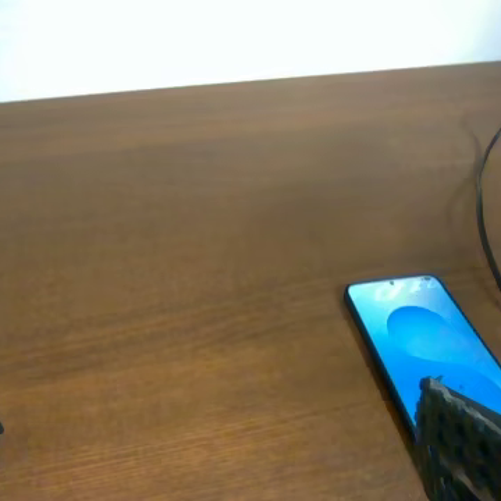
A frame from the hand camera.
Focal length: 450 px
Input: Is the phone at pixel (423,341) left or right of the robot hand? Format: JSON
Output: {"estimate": "right"}
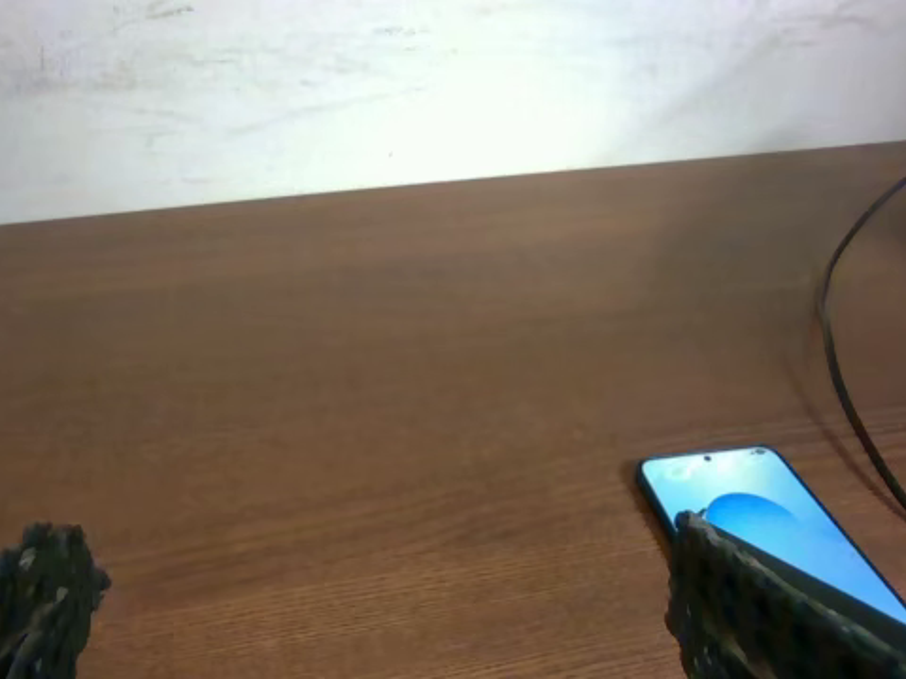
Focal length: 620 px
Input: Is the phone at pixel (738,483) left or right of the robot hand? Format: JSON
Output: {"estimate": "right"}
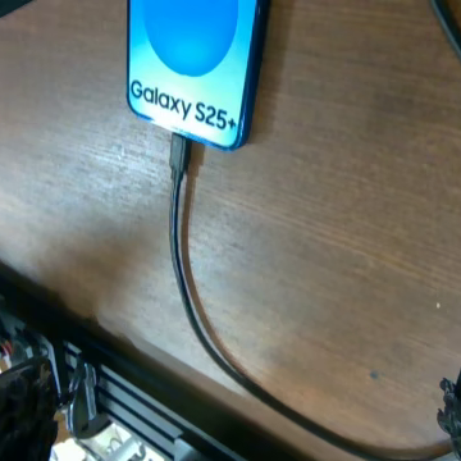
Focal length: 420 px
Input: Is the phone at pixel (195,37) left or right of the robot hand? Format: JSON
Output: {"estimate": "left"}
